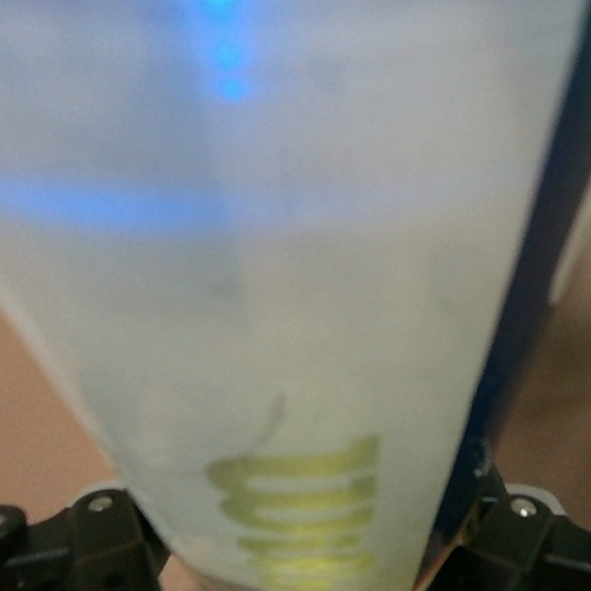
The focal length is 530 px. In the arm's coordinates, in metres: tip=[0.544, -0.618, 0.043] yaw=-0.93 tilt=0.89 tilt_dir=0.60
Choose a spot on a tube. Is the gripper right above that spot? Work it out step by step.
Tube: at (290, 277)
Spot straight below the gripper: (329, 525)
Error right in the picture ≈ -0.001 m
Error up in the picture ≈ -0.039 m (measured parallel to the ground, though from here the point appears above the landing spot)
Picture right, in the arm's axes = (cos(yaw), sin(yaw)) = (cos(-0.93), sin(-0.93)) = (0.598, -0.802)
Picture up, in the arm's axes = (-sin(yaw), cos(yaw)) = (0.802, 0.598)
Move = error right × picture right + error up × picture up = -0.001 × (0.598, -0.802) + (-0.039) × (0.802, 0.598) = (-0.032, -0.023) m
Target = tip + move = (0.544, -0.618) + (-0.032, -0.023) = (0.512, -0.641) m
Length of the move = √((-0.032)² + (-0.023)²) = 0.039 m
Lined up (within 0.02 m)? 0.039 ≥ 0.02, so no
